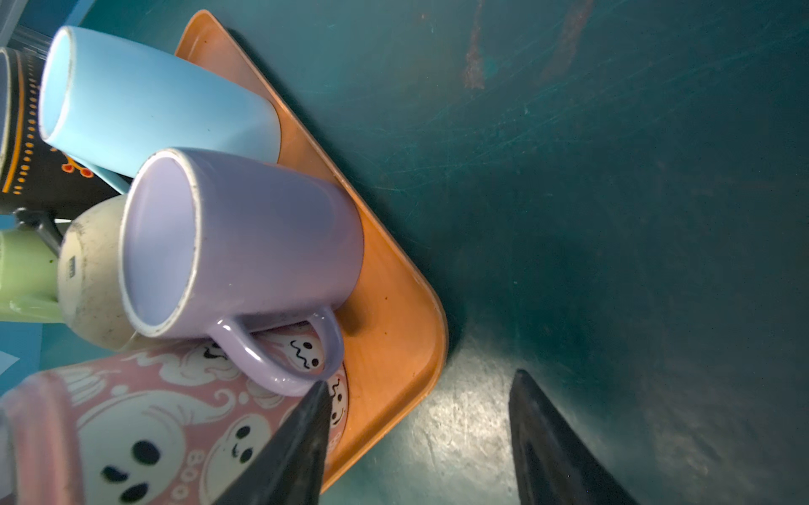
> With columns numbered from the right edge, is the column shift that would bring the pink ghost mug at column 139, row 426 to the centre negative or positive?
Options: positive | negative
negative
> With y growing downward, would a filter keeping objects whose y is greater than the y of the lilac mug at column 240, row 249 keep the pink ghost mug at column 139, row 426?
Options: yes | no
yes
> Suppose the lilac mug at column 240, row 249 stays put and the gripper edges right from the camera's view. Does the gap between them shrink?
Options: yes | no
no
